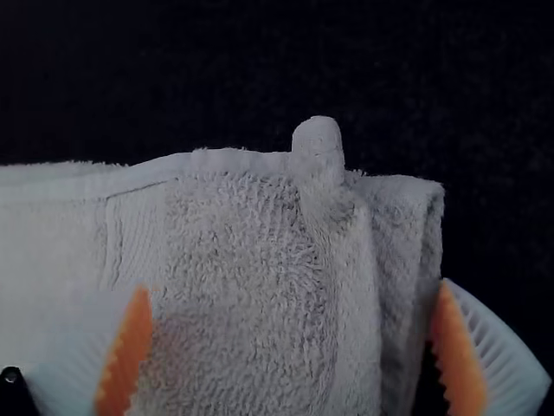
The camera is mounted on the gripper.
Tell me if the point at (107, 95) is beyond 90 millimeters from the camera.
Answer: Yes.
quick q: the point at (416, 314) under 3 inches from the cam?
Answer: No.
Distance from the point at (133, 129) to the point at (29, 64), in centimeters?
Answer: About 12.5 centimeters.
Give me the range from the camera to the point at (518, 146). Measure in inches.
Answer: About 4.4 inches.
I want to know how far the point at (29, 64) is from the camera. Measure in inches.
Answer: About 9.2 inches.
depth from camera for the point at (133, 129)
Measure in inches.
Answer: About 6.9 inches.
